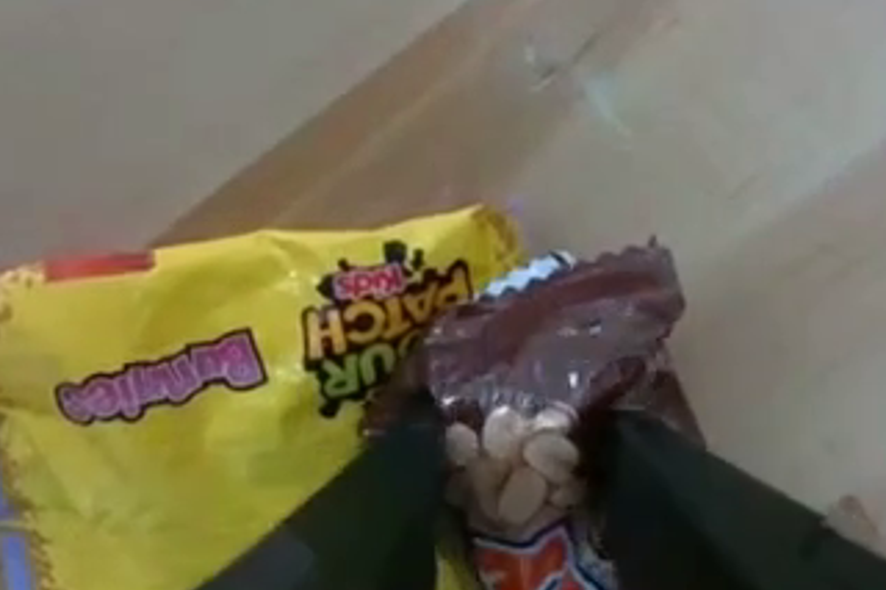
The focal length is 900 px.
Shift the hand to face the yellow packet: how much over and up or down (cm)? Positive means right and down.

-4.5, -0.9

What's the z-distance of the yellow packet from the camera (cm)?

10.7

